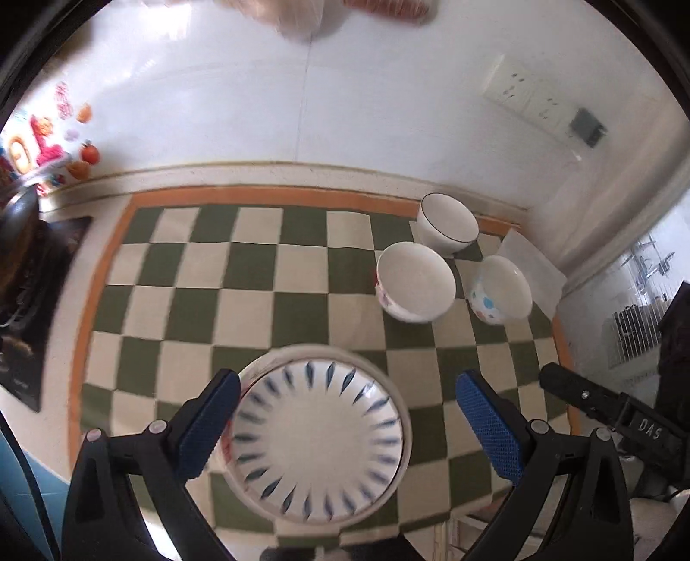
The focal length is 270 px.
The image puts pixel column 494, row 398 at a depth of 8 cm.
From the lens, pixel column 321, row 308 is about 35 cm away.
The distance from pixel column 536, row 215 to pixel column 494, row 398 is 65 cm.
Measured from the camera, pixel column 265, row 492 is 21 cm away.
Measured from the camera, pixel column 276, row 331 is 32 cm away.
